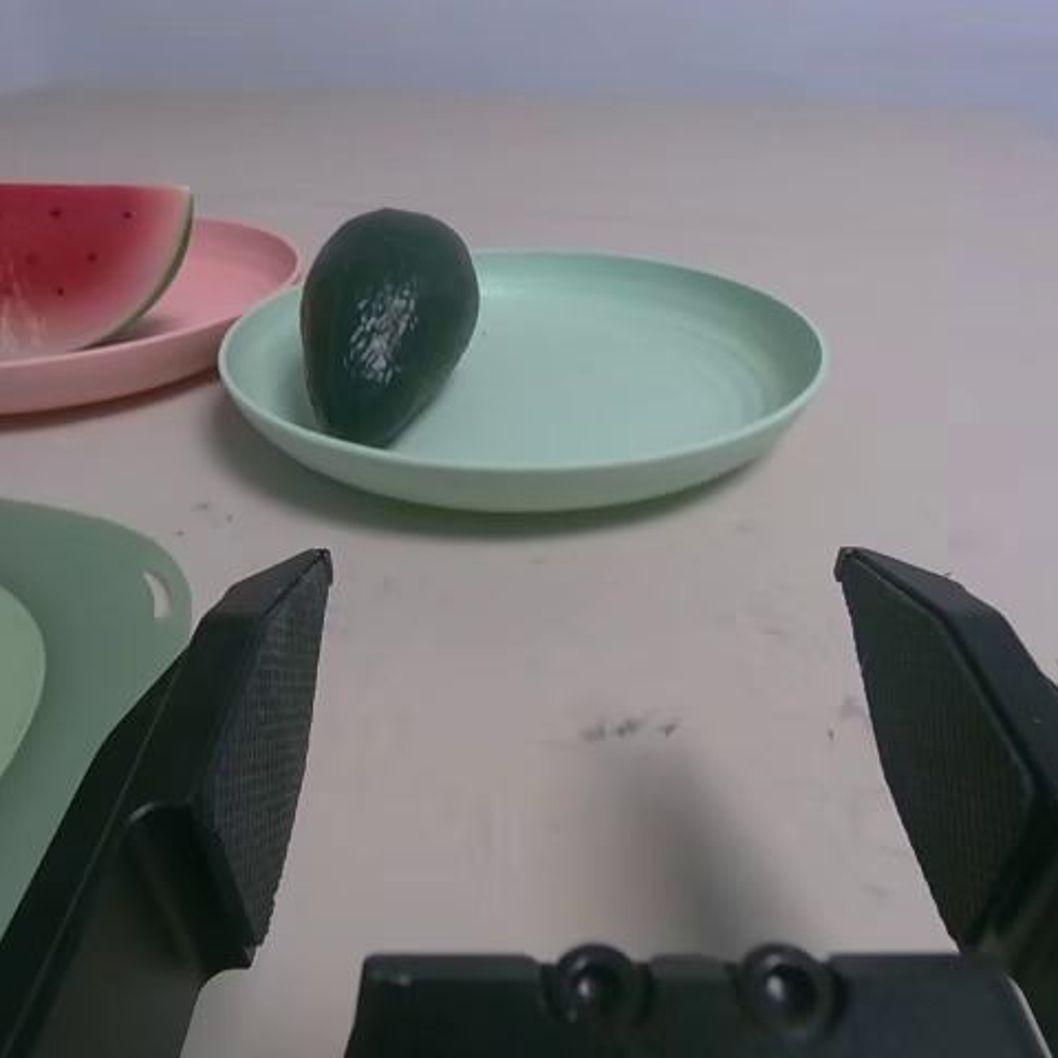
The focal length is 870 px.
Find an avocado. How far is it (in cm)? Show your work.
Location: (386, 320)
Edge pixels: (303, 287), (457, 364)
Size in pixels = sqrt((457 - 303)^2 + (364 - 287)^2) = 172 px
Real size: about 5.1 cm
Depth = focal length * real size / size in pixels = 870 * 5.1 / 172 = 25.8 cm
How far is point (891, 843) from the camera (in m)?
0.148
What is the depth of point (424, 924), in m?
0.135
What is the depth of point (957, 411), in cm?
29.0
